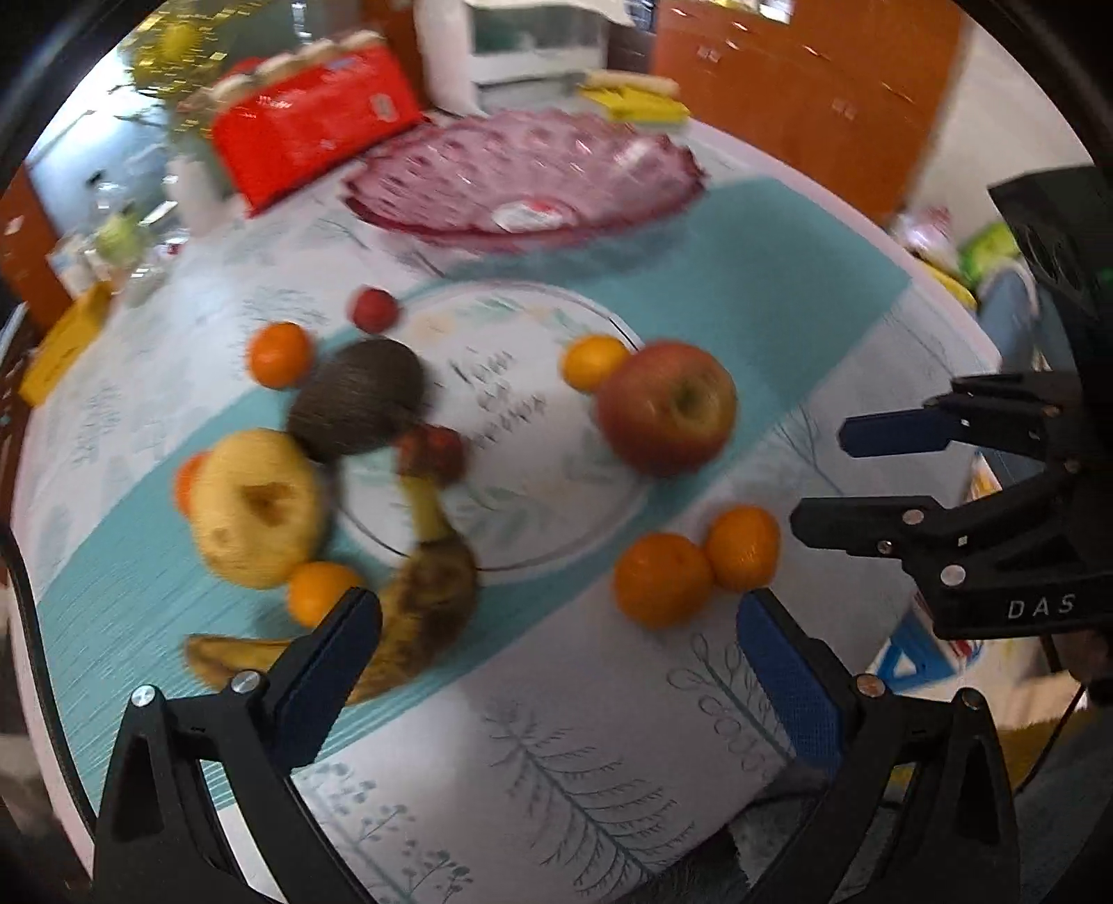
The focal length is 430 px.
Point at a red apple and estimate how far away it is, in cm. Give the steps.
Location: (666, 409)
Opposite edges: (624, 363), (714, 457)
Size in pixels = √((714 − 624)² + (457 − 363)²) = 130 px
Physical size ≈ 5.6 cm
Depth = focal length × physical size ÷ size in pixels = 430 × 5.6 ÷ 130 = 18.5 cm
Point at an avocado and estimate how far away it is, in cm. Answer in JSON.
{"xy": [365, 397], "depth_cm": 18.2}
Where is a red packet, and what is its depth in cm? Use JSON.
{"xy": [268, 161], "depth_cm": 31.8}
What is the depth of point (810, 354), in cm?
25.7
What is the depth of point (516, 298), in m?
0.270
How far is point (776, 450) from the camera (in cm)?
22.0
